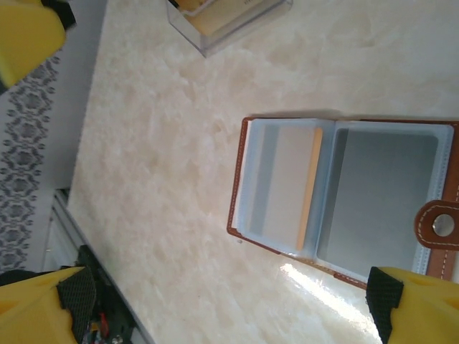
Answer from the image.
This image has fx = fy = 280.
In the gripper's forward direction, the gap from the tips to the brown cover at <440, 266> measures 4 cm.
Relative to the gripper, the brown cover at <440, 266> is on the right.
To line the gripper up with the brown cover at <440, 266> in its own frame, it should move 11 cm right and 3 cm down.
